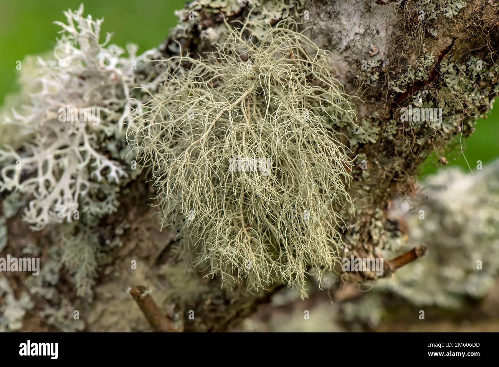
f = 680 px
Prompt: In terms of distance to the camera, which is greater: the hairy lichen clump at (250, 156) or the dry brown twig at (152, 311)?
Response: the dry brown twig

Prompt: which of pixel (129, 256) and pixel (426, 32) does the camera see from farther away
Response: pixel (129, 256)

Prompt: If I drew a straight line from the hairy lichen clump at (250, 156) to the dry brown twig at (152, 311), how long would it be? Report lengths in cm.
Response: 6 centimetres

Prompt: Between pixel (258, 264) and pixel (285, 187), how far is it? Report lengths in cm.
Response: 2 centimetres

Prompt: the depth at pixel (258, 264)? Report lengths in cm.
Response: 16 centimetres

Prompt: What's the camera depth reading for pixel (285, 187)? Report lengths in cm.
Response: 16 centimetres

